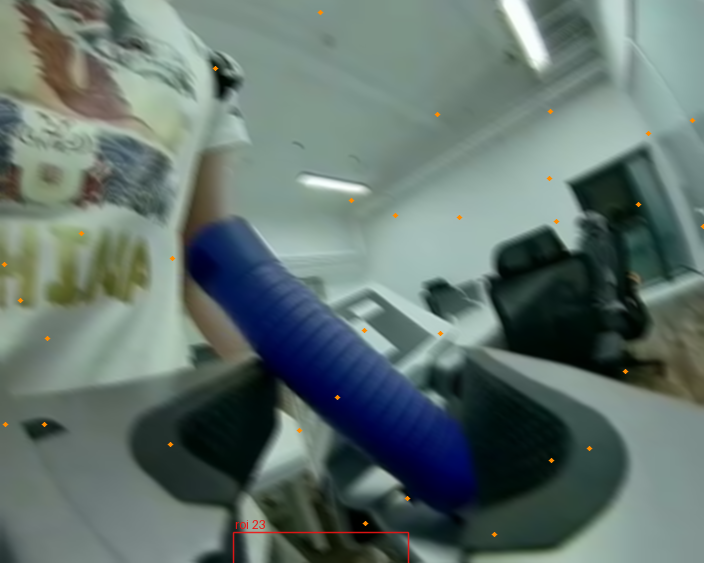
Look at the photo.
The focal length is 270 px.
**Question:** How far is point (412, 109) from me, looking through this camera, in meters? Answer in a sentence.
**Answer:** Measured from the camera, point (412, 109) is 3.36m away.

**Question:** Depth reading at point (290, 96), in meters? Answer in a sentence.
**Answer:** Seen from the camera, point (290, 96) lies at a depth of 2.80m.

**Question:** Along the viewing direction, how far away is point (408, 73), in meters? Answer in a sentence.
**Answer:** Point (408, 73) appears at a camera distance of 2.79m.

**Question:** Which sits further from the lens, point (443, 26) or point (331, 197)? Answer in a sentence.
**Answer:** Comparing point (331, 197) with point (443, 26), the object at greater depth is point (331, 197).

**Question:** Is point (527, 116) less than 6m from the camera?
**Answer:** Yes.

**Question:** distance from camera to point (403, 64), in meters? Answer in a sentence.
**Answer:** Point (403, 64) has a depth from the camera of 2.65m.

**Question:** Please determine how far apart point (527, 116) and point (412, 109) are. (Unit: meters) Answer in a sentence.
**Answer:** The vector from point (527, 116) to point (412, 109) has a length of 1.76m.

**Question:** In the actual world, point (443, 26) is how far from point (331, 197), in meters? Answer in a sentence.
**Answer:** Measured point to point, point (443, 26) and point (331, 197) are 3.79m apart.

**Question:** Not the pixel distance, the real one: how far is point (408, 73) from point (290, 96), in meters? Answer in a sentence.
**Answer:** The direct distance between point (408, 73) and point (290, 96) works out to 1.59m.

